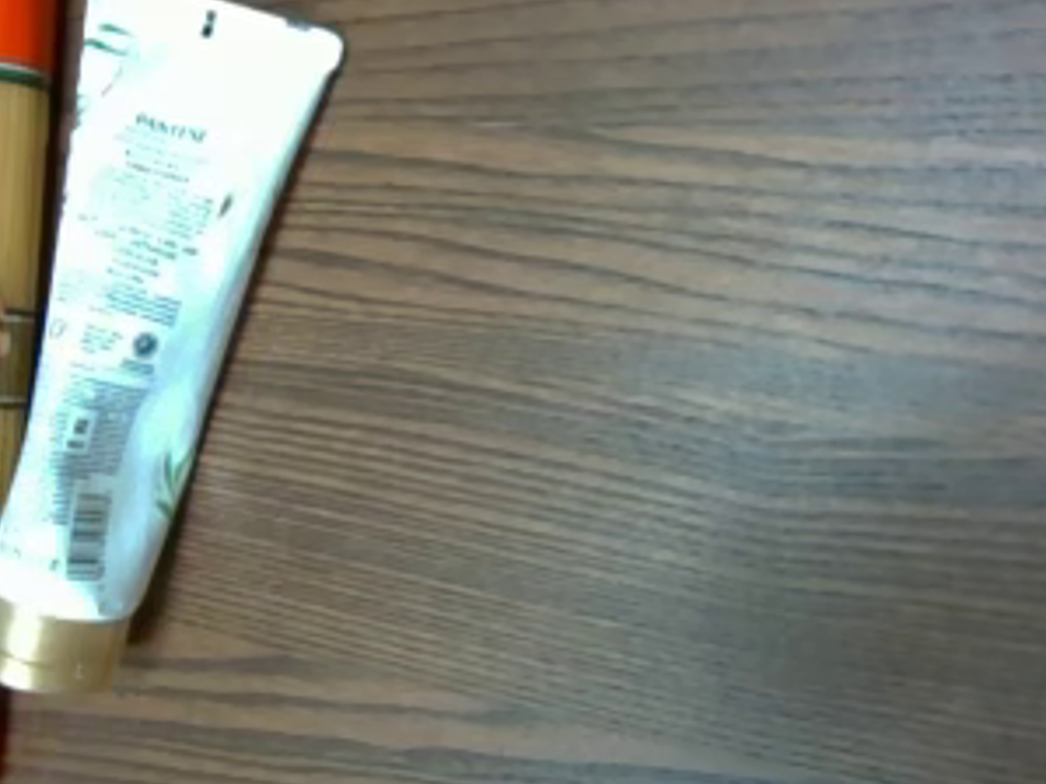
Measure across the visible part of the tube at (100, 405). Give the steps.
Actual span: about 21.4 cm
Opposite edges: (18, 686), (219, 1)
Apparent span = sqrt((219 - 18)^2 + (686 - 1)^2) = 714 px
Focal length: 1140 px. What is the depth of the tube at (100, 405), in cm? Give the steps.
Depth = focal length * actual span / apparent span = 1140 * 21.4 / 714 = 34.2 cm
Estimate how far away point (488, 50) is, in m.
0.319
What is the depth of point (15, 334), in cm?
37.2
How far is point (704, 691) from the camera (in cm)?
30.5
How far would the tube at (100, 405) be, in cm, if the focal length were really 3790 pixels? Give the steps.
Depth = focal length * actual span / apparent span = 3790 * 21.4 / 714 = 113.6 cm
